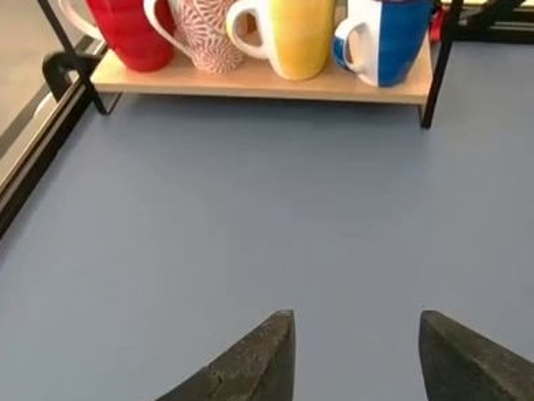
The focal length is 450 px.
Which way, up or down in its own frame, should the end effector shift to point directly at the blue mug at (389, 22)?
It's up.
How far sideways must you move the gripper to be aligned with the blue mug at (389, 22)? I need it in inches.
Looks like 2.2 in to the right.
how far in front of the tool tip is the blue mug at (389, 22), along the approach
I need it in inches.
Close to 14.6 in.
